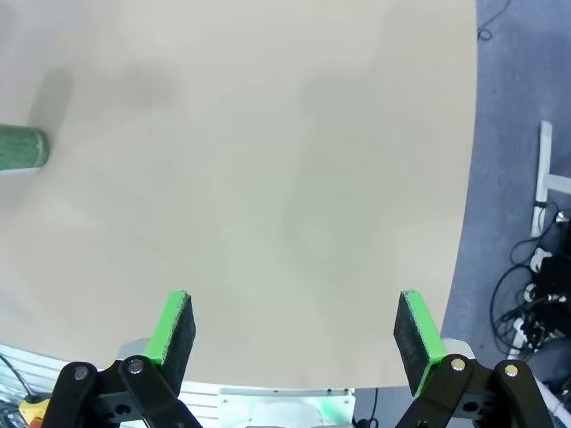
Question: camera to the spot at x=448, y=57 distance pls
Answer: Approximately 0.357m

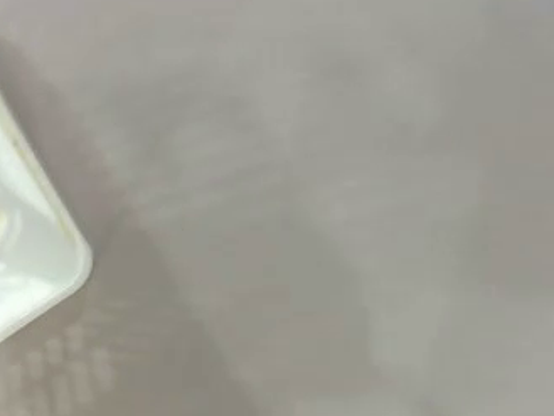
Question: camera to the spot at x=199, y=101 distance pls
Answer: Approximately 0.283m

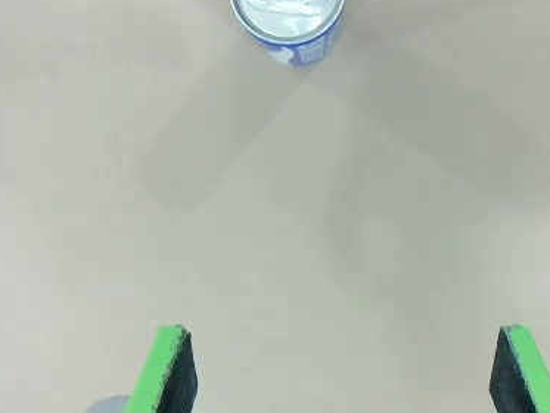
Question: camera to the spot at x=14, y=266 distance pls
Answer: Approximately 0.409m

